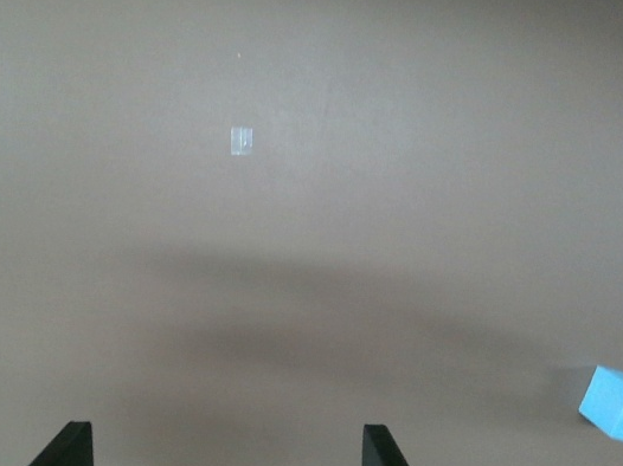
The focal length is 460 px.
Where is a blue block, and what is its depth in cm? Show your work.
Position in the image: (608, 401)
Endpoints: (606, 368), (606, 433)
Span in pixels = 433 - 368 = 65 px
Real span ≈ 7.2 cm
Distance from the camera = focal length * real span / span in pixels = 460 * 7.2 / 65 = 51.0 cm
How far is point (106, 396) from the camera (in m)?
0.60
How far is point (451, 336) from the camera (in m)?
0.55
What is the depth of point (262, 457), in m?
0.60
